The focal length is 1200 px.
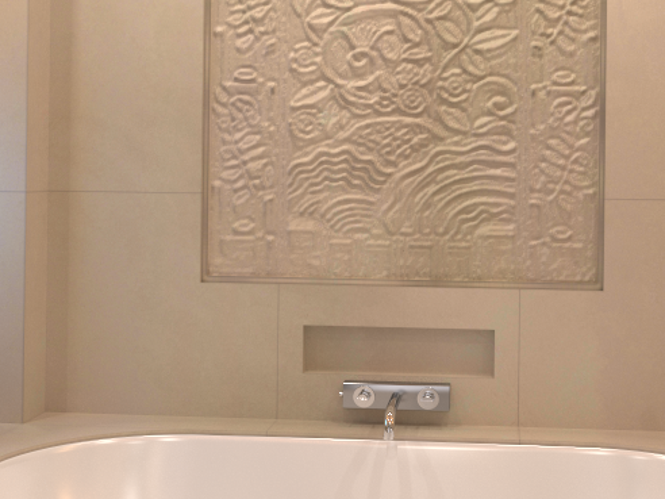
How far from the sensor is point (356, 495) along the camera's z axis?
3023 mm

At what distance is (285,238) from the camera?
3241 mm

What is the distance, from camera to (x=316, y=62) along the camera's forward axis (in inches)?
126

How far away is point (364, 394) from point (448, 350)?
26 centimetres

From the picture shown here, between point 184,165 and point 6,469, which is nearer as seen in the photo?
point 6,469

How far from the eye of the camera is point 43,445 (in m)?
2.97

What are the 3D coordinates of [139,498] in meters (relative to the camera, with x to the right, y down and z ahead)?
(-0.48, 0.62, 3.06)

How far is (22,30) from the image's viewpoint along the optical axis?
3.12 m

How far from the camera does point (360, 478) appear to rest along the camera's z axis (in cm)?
304

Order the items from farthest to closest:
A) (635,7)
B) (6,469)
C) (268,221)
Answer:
(268,221)
(635,7)
(6,469)

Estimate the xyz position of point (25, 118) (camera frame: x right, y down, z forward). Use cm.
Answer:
(-80, -34, 313)

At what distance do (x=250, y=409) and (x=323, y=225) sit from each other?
528mm

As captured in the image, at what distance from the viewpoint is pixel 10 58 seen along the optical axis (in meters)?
3.13

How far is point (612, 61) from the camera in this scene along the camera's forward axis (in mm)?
3065

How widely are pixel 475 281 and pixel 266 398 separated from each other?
0.64 m

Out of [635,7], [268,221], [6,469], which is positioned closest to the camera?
[6,469]

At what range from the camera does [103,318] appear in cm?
330

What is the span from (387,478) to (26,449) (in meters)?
0.87

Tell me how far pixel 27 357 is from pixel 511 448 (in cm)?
127

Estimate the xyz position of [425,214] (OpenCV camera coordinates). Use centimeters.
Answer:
(25, -9, 319)

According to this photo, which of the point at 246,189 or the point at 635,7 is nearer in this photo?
the point at 635,7

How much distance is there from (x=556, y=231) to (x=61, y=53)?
1417 millimetres

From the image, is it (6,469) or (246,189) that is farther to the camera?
(246,189)
